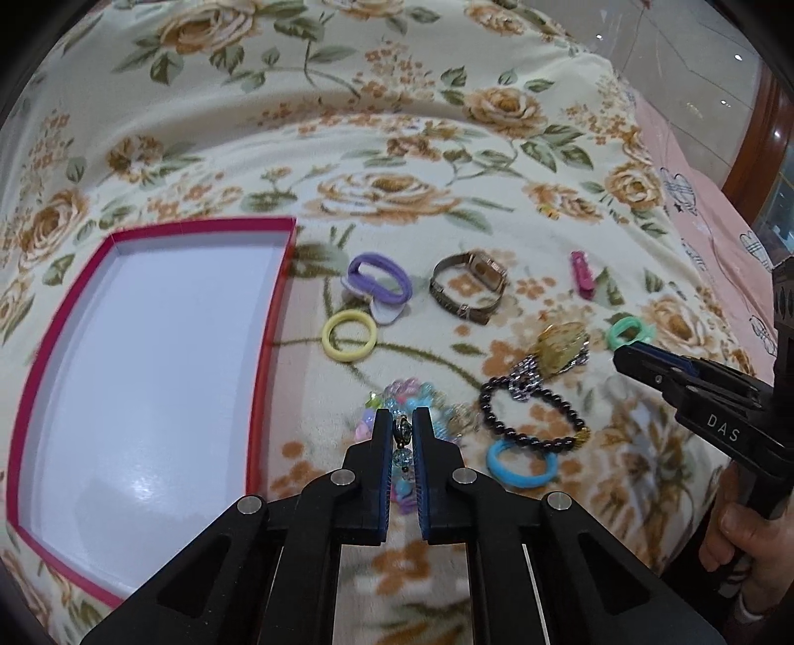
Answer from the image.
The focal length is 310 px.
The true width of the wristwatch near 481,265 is 6 centimeters.
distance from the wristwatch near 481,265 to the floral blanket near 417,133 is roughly 35 centimeters
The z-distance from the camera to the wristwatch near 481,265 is 26 centimeters.
